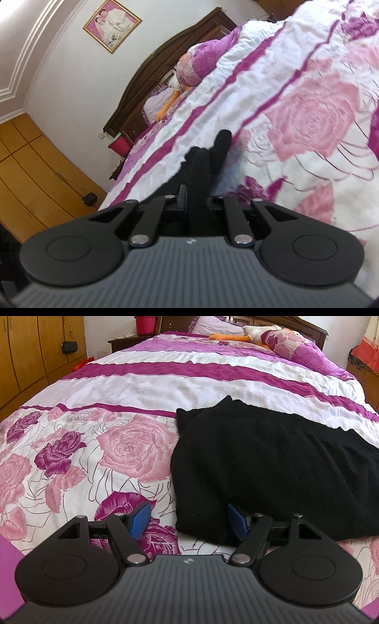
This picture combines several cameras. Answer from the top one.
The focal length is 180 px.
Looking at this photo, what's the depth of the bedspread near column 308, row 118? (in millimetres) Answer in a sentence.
The camera is separated from the bedspread near column 308, row 118 by 144 millimetres.
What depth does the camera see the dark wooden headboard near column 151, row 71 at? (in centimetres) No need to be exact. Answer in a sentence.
The dark wooden headboard near column 151, row 71 has a depth from the camera of 190 centimetres.
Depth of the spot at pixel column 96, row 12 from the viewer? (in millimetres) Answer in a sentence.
The camera sees the spot at pixel column 96, row 12 at a depth of 1547 millimetres.
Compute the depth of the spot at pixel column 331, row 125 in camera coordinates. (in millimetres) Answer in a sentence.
The spot at pixel column 331, row 125 has a depth from the camera of 115 millimetres.
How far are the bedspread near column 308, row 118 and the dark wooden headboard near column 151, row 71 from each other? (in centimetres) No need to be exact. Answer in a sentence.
The actual distance between the bedspread near column 308, row 118 and the dark wooden headboard near column 151, row 71 is close to 204 centimetres.
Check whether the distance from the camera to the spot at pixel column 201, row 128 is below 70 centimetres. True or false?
True
